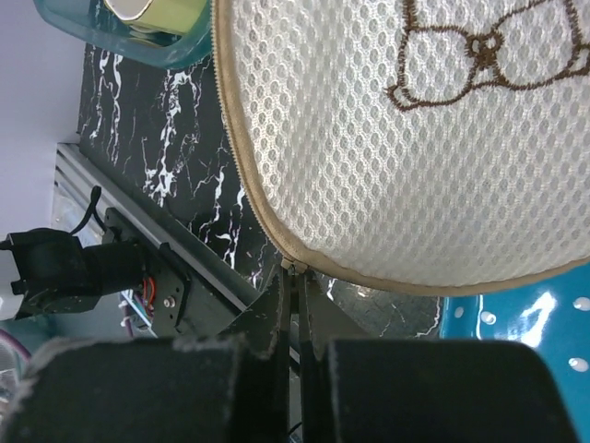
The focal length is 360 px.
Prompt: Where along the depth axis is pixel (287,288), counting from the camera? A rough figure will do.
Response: approx. 4 inches

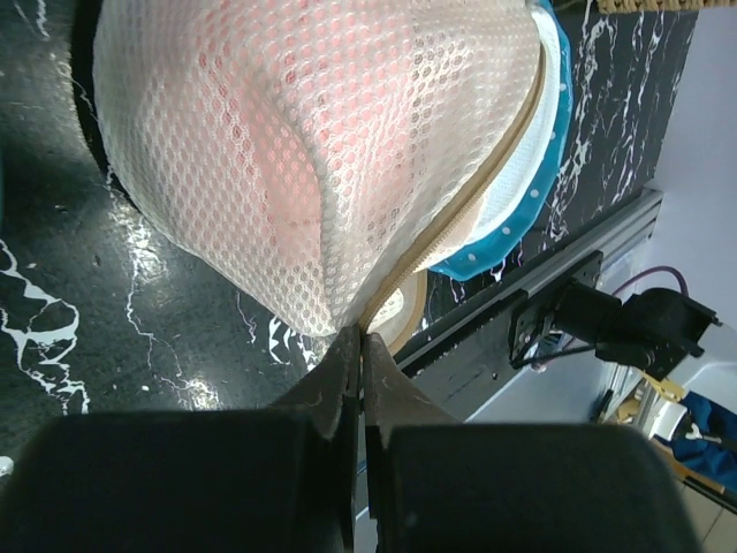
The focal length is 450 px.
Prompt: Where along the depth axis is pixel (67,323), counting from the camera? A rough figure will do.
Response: approx. 8 inches

